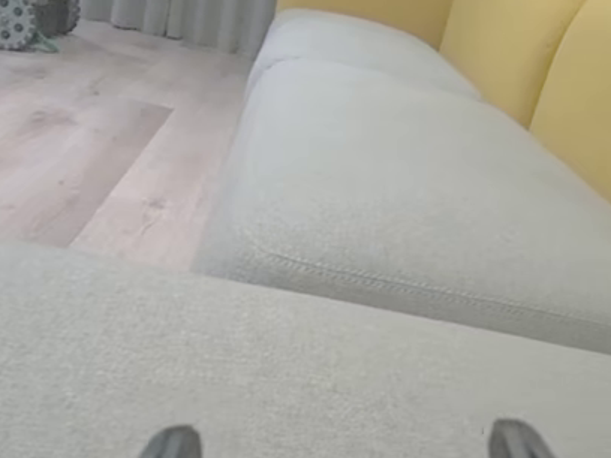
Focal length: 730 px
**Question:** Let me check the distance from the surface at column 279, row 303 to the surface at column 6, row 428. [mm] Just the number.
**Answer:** 214

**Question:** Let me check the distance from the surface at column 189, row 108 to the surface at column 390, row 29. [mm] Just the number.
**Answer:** 794

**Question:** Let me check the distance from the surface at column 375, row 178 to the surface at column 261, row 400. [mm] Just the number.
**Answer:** 505

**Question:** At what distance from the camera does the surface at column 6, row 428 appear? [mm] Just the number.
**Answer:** 295

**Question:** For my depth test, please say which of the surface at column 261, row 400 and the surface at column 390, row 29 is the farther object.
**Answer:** surface at column 390, row 29

